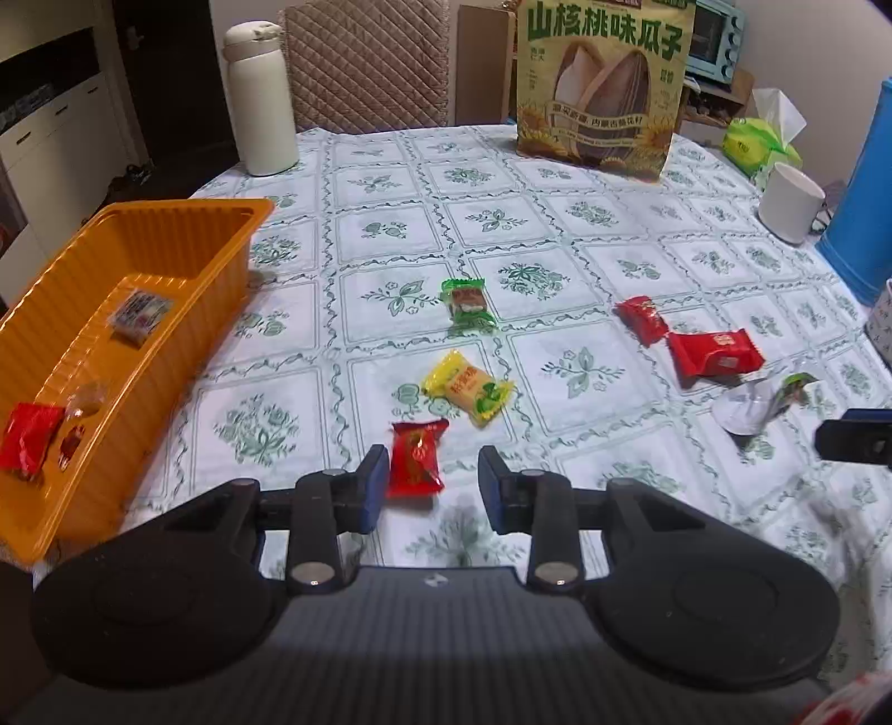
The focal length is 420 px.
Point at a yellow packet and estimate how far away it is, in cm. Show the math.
Pixel: (468, 387)
Edge pixels: (433, 367), (502, 409)
Span in the image = sqrt((502 - 433)^2 + (409 - 367)^2) = 81 px
True span ≈ 4.6 cm
Depth = focal length * true span / span in the image = 420 * 4.6 / 81 = 23.9 cm
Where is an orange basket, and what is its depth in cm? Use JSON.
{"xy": [184, 328], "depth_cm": 20.9}
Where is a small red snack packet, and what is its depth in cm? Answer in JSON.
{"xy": [415, 457], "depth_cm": 18.9}
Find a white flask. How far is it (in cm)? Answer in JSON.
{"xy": [259, 100], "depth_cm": 35.9}
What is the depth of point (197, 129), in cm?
221.0
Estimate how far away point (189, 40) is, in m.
1.720
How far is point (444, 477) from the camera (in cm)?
20.5
